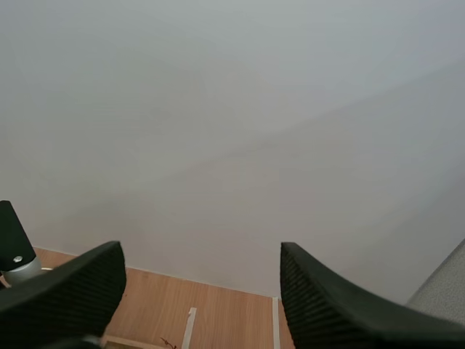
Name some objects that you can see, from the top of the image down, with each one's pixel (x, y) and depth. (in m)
white tape strip: [275, 311]; 0.564 m
white tape strip: [192, 313]; 0.527 m

